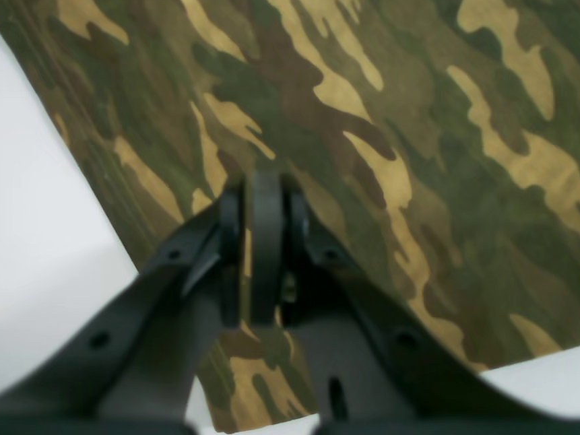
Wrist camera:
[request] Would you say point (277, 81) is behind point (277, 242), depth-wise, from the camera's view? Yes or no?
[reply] Yes.
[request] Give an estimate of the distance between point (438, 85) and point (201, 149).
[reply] The distance separating point (438, 85) and point (201, 149) is roughly 0.117 m.
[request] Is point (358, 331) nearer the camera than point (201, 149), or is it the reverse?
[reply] In the comparison between point (358, 331) and point (201, 149), the closer to the camera is point (358, 331).
